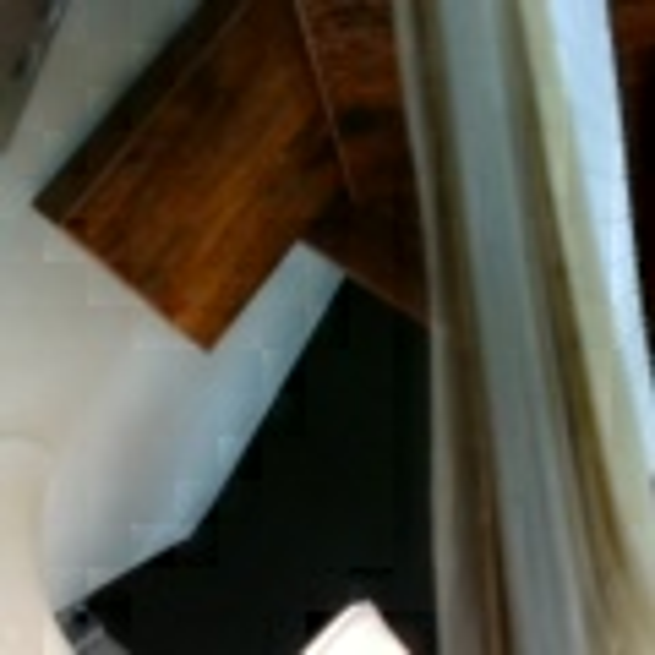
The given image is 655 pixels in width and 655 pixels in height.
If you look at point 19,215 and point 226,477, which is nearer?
point 19,215

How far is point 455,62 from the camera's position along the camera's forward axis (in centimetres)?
7.2

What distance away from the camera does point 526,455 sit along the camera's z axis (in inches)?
2.92

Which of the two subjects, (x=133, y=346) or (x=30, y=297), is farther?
(x=133, y=346)

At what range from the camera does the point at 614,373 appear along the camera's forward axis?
7.4 centimetres

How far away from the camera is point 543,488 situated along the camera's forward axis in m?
0.074

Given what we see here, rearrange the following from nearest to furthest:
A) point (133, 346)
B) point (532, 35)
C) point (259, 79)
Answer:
1. point (532, 35)
2. point (259, 79)
3. point (133, 346)

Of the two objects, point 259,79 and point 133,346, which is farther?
point 133,346

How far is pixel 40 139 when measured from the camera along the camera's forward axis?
0.240 meters

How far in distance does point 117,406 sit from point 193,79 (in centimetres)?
16.8

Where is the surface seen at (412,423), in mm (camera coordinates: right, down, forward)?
(39, 47, 560)

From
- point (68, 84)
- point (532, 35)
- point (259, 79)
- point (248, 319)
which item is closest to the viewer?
point (532, 35)

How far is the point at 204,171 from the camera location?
298 millimetres

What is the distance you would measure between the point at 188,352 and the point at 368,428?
7.49 inches

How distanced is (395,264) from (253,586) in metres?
0.317

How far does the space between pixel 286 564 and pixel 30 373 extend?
1.116 ft

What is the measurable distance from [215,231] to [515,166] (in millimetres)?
269

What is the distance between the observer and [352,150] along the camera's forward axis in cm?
35.6

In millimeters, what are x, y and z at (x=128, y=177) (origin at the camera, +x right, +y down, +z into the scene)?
(-72, -56, 266)

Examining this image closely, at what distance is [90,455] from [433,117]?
342 millimetres

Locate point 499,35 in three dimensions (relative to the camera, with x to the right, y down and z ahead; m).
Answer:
(0.012, -0.027, 0.071)

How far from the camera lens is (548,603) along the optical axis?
75mm

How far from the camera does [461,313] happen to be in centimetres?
7.6
